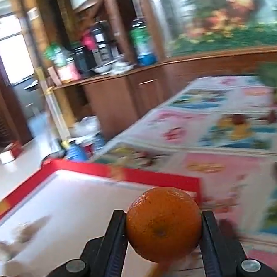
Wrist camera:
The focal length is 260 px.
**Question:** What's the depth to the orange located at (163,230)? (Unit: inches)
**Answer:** 4.0 in

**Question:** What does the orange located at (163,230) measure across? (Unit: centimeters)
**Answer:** 3.2 cm

